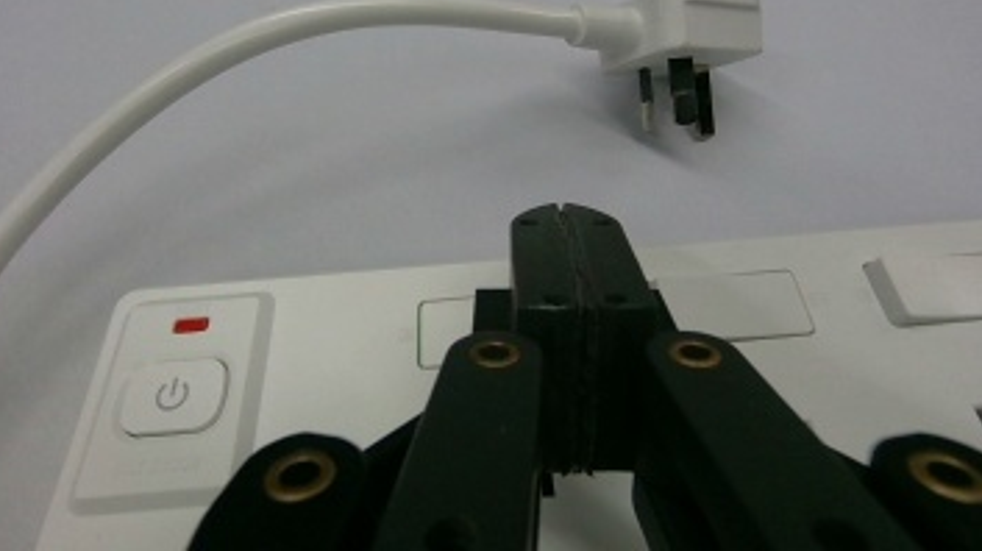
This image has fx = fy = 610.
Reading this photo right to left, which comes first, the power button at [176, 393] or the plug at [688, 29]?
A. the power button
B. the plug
B. the plug
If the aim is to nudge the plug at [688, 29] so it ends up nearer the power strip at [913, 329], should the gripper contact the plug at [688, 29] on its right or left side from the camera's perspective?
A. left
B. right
A. left
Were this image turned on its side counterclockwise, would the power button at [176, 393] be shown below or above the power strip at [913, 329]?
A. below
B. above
A. below
